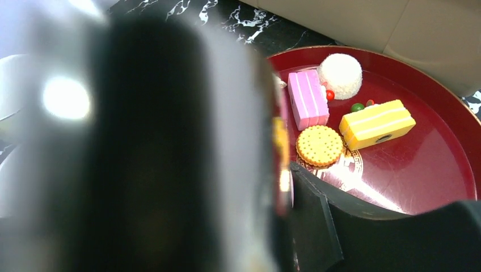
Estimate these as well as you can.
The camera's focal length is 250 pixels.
Relative to the camera, the pink cake slice near column 306, row 92 sits at a depth of 27.8 cm.
For the pink cake slice near column 306, row 92, the width is 3.9 cm.
The span of the cookie near column 319, row 141 from edge to edge is 4.8 cm.
